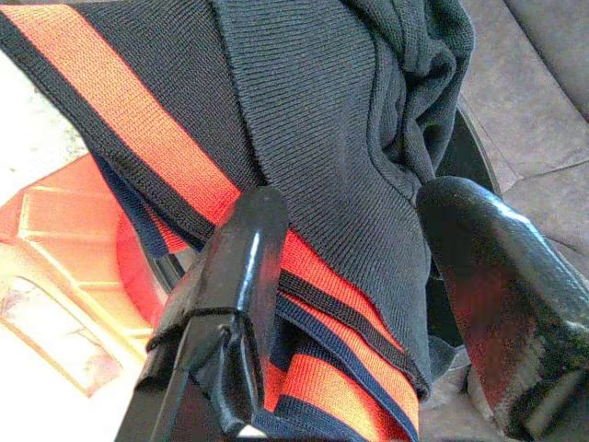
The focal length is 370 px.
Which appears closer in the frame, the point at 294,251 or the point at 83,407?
the point at 294,251

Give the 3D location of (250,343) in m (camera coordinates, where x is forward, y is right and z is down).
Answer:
(0.064, -0.008, 0.022)

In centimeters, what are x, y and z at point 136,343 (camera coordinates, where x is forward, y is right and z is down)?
(38.2, -16.7, 13.2)

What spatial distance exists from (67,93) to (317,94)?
68 mm

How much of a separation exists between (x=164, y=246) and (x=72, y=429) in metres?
0.741

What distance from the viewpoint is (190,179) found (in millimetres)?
102

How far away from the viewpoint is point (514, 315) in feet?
0.206

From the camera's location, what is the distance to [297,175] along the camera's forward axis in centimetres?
11.2

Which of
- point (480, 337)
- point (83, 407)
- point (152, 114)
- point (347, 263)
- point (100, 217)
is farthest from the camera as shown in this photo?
point (83, 407)

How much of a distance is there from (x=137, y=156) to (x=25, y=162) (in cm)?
85.7

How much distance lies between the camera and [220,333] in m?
0.058

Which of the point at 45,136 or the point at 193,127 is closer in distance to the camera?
the point at 193,127

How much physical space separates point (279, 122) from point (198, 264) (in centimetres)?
5.5

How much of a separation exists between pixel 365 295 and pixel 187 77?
82 mm

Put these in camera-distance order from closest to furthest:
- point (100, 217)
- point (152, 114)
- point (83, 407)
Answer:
1. point (152, 114)
2. point (100, 217)
3. point (83, 407)

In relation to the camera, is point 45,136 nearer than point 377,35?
No

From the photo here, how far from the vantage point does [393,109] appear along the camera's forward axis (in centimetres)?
14.7

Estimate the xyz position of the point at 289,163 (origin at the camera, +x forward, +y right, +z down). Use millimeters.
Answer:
(111, -3, -15)

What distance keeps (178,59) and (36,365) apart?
2.511 ft

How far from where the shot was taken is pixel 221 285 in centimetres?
6.3

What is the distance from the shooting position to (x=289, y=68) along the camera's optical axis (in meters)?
0.110

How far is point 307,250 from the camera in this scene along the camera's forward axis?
115mm

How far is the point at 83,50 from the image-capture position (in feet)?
0.296
